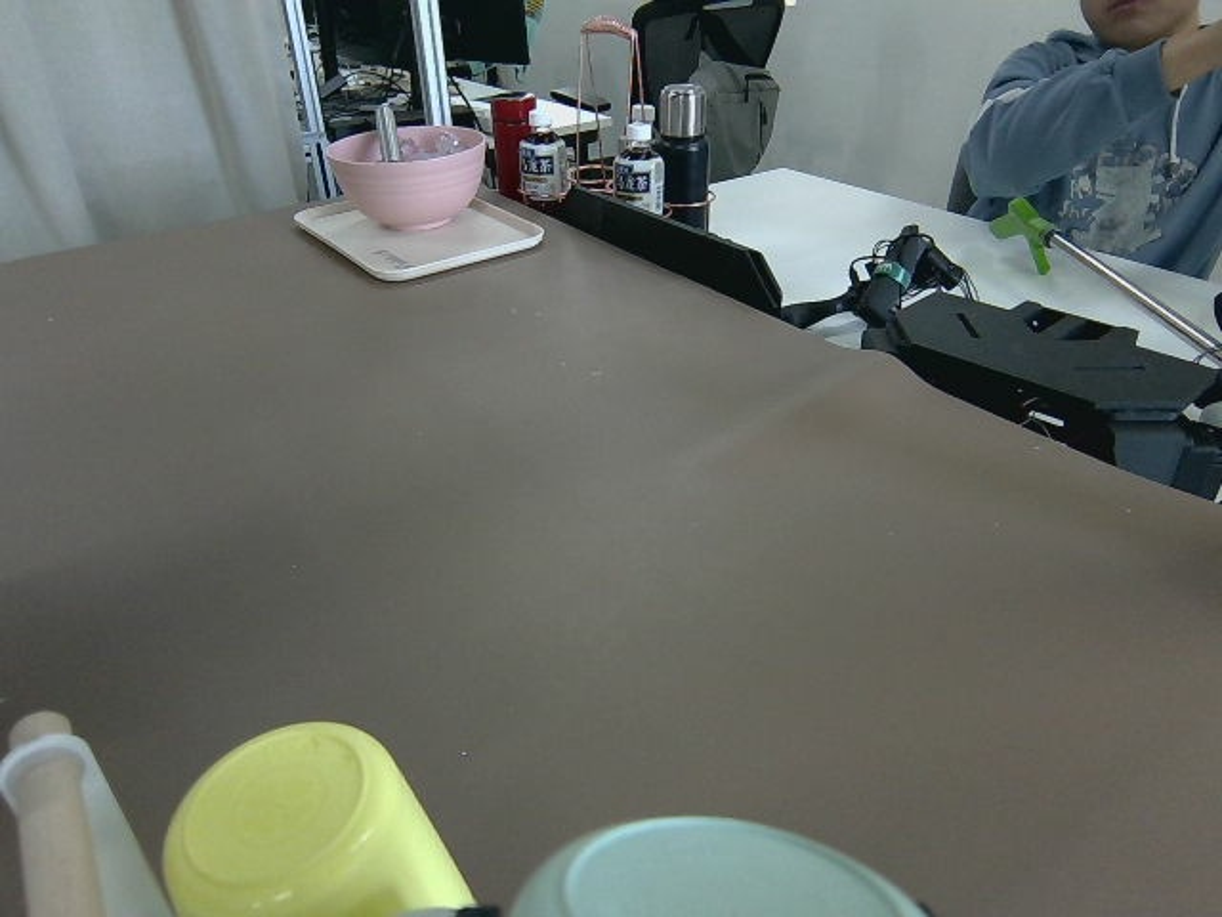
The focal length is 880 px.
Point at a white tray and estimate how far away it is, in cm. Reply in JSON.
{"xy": [485, 230], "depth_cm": 110.0}
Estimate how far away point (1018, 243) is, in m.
1.304
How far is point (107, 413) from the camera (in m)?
0.733
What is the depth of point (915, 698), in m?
0.446
